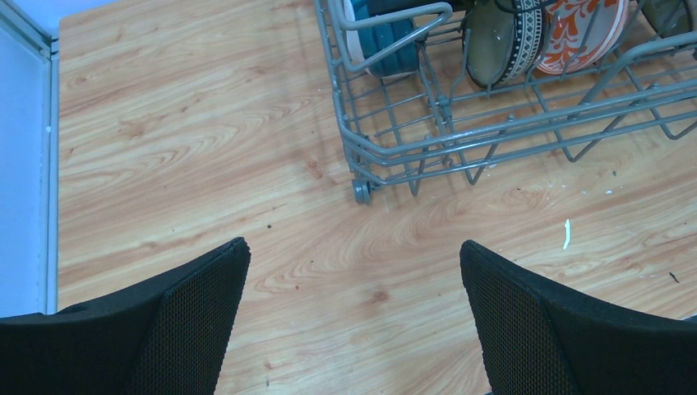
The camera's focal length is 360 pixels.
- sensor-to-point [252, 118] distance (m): 0.467
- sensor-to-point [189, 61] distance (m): 0.517
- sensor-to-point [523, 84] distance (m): 0.440
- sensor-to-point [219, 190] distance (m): 0.432
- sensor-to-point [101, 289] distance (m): 0.398
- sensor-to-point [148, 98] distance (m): 0.496
